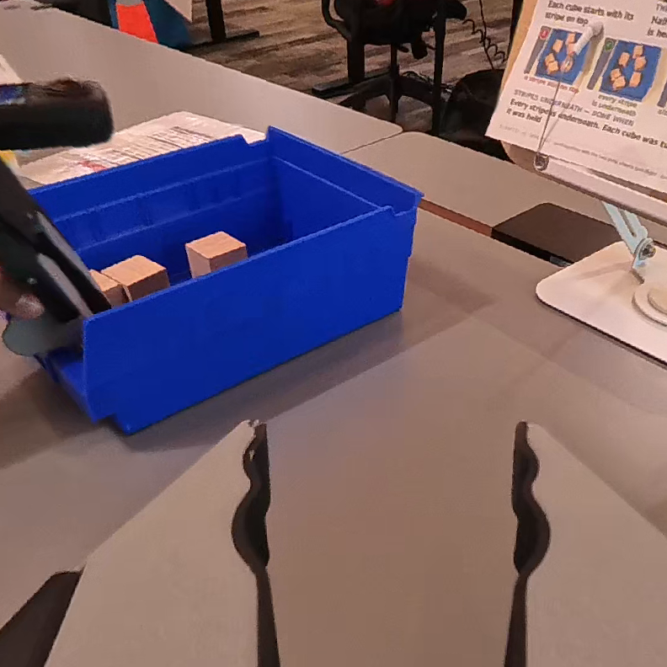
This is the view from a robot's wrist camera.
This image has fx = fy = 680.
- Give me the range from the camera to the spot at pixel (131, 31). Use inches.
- I'd say 143.7 inches.
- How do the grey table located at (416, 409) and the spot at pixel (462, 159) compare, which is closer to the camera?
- Going with the grey table located at (416, 409).
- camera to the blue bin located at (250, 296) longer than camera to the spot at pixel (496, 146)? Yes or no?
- No.
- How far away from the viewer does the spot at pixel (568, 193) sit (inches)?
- 32.4 inches, roughly.
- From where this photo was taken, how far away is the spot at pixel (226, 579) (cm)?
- Around 8.7 centimetres.
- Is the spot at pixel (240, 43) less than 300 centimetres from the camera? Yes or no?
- No.
